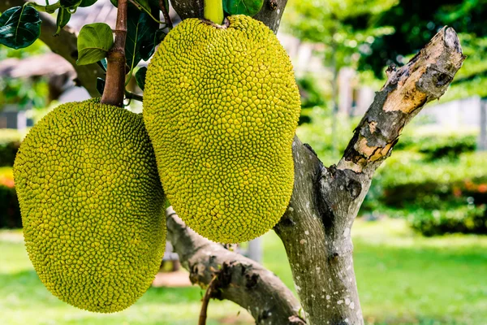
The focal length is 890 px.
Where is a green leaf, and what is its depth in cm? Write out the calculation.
Position in the image: (139, 37)
Edges: (132, 68), (142, 12)
Size in the image = √((142 - 132)² + (68 - 12)²) = 57 px
True size ≈ 10.2 cm
Distance from the camera = focal length × true size / size in the image = 890 × 10.2 / 57 = 159.3 cm
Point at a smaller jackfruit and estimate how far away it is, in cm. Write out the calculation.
Position in the image: (92, 205)
Edges: (77, 103), (106, 311)
Size in the image = √((106 - 77)² + (311 - 103)²) = 210 px
True size ≈ 34.2 cm
Distance from the camera = focal length × true size / size in the image = 890 × 34.2 / 210 = 144.9 cm
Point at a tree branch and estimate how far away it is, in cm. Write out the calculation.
Position in the image: (402, 101)
Edges: (347, 168), (456, 35)
Size in the image = √((456 - 347)² + (168 - 35)²) = 172 px
True size ≈ 31.7 cm
Distance from the camera = focal length × true size / size in the image = 890 × 31.7 / 172 = 164.0 cm
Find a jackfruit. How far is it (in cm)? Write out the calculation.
Position in the image: (224, 126)
Edges: (213, 23), (235, 241)
Size in the image = √((235 - 213)² + (241 - 23)²) = 219 px
True size ≈ 34.4 cm
Distance from the camera = focal length × true size / size in the image = 890 × 34.4 / 219 = 139.8 cm
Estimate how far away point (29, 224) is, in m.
1.468
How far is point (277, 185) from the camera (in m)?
1.428
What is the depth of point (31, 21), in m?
1.564
